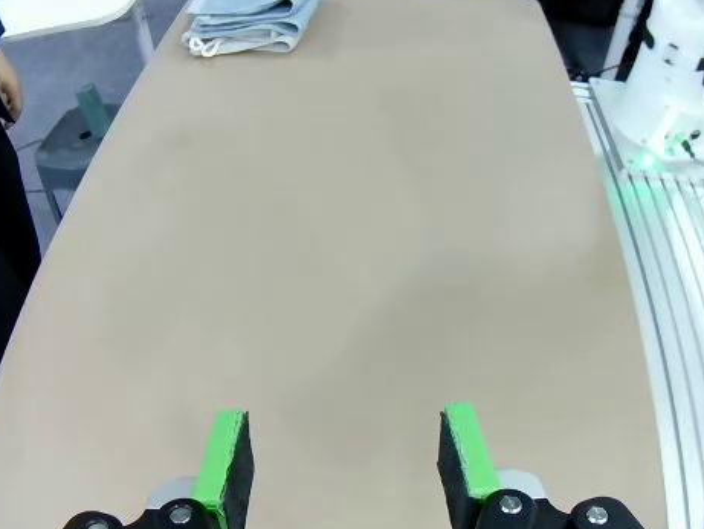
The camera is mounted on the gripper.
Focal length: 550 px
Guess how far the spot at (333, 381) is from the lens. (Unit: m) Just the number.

0.444

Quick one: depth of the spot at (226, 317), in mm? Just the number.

481

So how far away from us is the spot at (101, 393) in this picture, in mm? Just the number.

436

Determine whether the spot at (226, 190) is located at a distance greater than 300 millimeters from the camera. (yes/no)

yes

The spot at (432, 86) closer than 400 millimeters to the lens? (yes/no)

no

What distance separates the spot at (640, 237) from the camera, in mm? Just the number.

711

